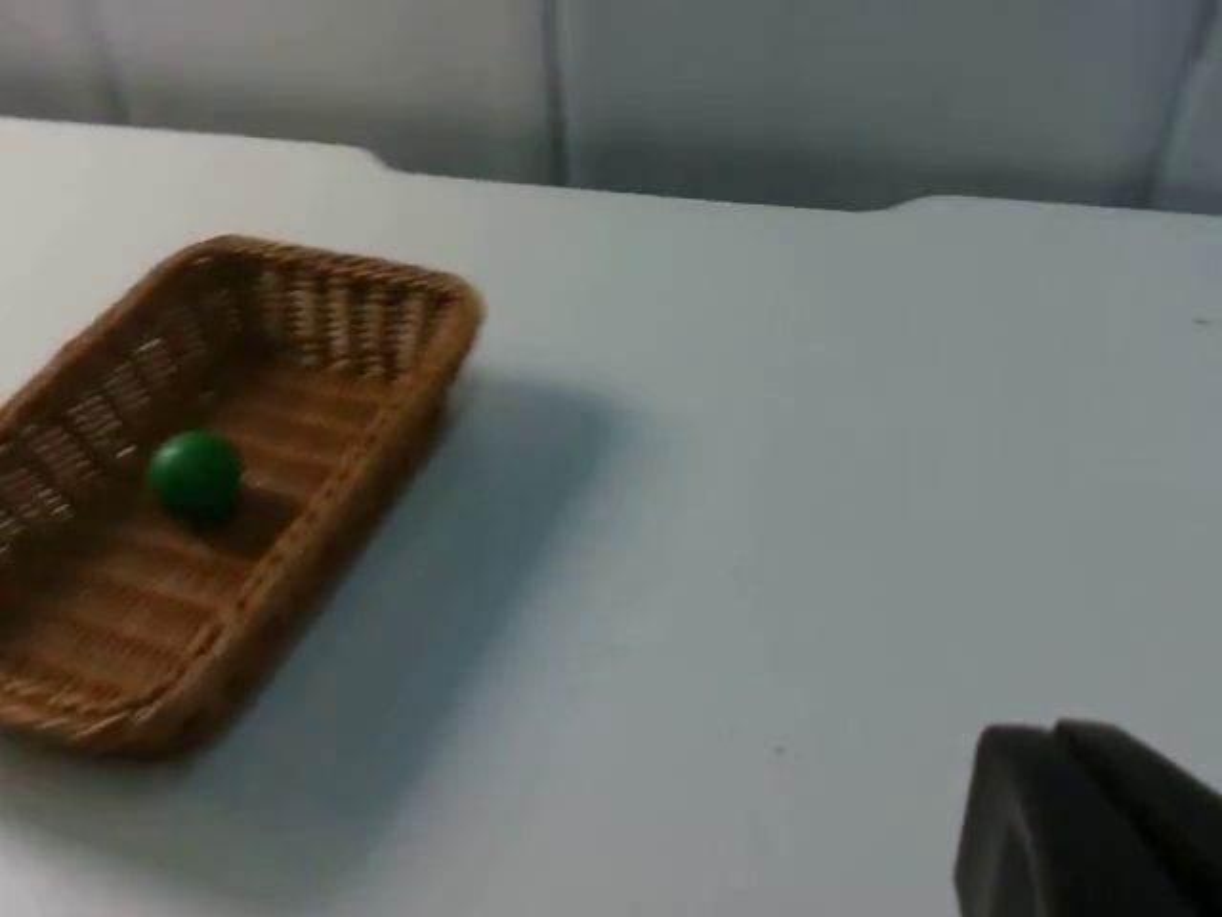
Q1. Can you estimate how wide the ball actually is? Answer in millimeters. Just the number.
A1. 43

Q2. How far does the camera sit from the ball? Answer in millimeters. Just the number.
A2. 558

